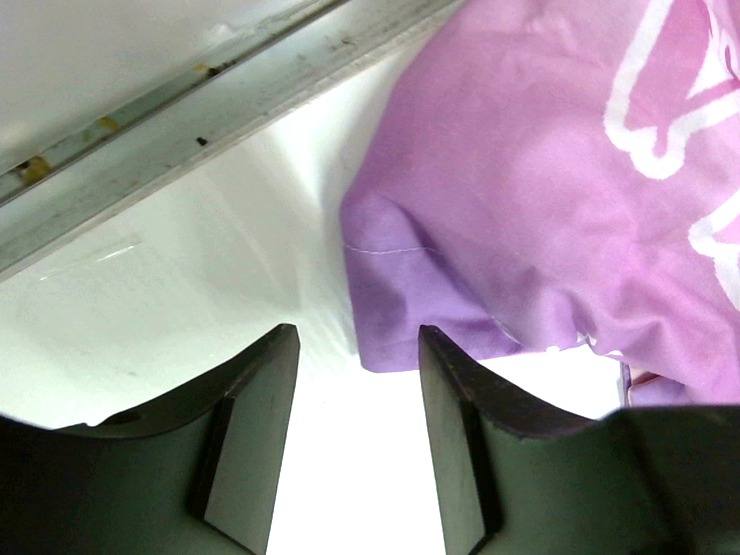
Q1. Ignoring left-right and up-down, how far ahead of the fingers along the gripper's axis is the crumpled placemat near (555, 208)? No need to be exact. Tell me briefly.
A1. 0.02 m in the pointing direction.

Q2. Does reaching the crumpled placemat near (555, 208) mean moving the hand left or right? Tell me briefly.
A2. Right, I think.

